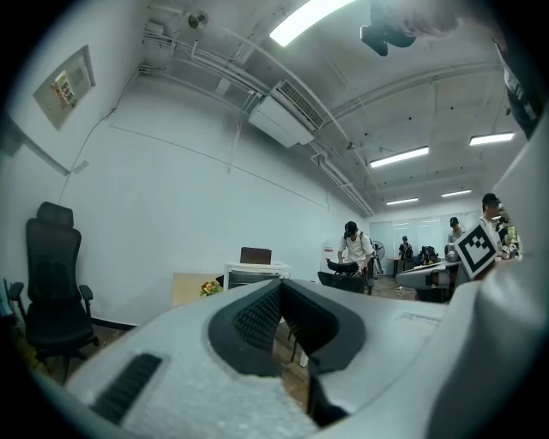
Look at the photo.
Work out how far point x=217, y=129 is from the camera's viewpoint.
(A) 5.0 ft
(B) 2.9 ft
=> A
State how much farther from the camera point x=328, y=191 is than point x=286, y=261.
(A) 14.2 ft
(B) 1.9 ft
(C) 3.8 ft
(D) 7.3 ft
=> C
How far does the camera sit from point x=173, y=141?
(A) 0.6 ft
(B) 3.8 ft
(C) 1.1 ft
(D) 2.1 ft
=> B
Depth to point x=201, y=156, please.
(A) 3.0 ft
(B) 4.6 ft
=> B
Estimate the camera's range to point x=244, y=176.
(A) 9.2 ft
(B) 5.8 ft
(C) 14.7 ft
(D) 3.6 ft
=> B
